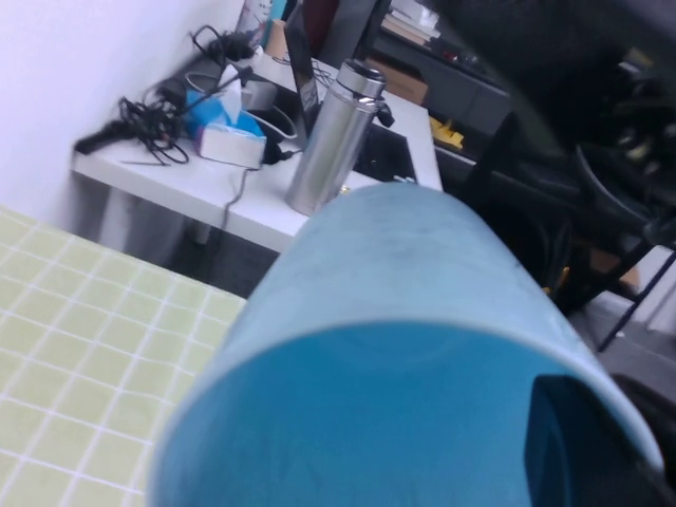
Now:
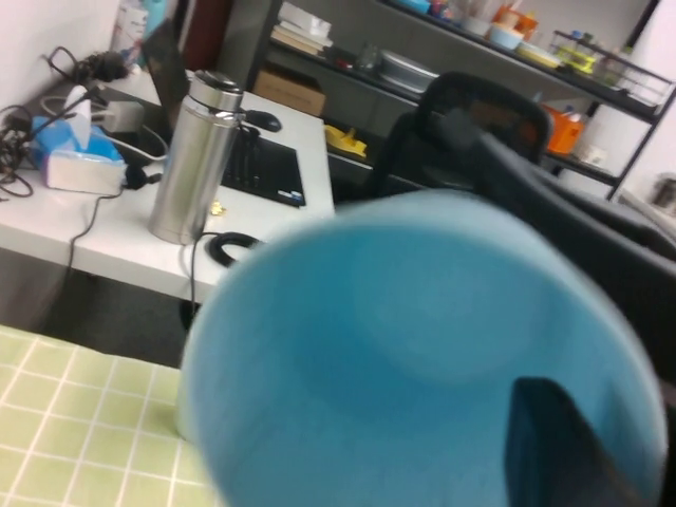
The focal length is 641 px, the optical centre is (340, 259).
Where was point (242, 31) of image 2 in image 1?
[350, 17]
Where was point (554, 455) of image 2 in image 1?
on the gripper
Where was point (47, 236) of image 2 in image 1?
[205, 200]
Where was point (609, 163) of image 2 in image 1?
out of view
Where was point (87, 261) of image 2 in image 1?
[239, 226]
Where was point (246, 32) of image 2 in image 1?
[354, 19]
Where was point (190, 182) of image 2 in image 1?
[329, 161]
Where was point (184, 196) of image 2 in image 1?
[321, 174]
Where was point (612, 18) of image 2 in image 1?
out of view
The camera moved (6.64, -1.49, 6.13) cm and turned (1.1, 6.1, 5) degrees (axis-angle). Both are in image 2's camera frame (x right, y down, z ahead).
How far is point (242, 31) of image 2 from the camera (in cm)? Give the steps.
In image 1: (350, 17)
Lens distortion: small
Corrected for the turn = (350, 17) rotated by (-1.1, -6.1, -5) degrees = (261, 33)
Parallax in x = 261 - 242 = 19 px
Pixels from centre = 261 - 340 = -79 px
Depth = (focal length * move right - pixels from centre * move ahead) / parallax = (641 * 6.64 - (-79) * 6.13) / 19 = (4256.24 - (-484.27)) / 19 = 4740.51 / 19 = 249.5 cm
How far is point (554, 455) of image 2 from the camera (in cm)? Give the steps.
In image 1: it moves with the camera, so can't triangulate
Estimated depth: about 8.5 cm
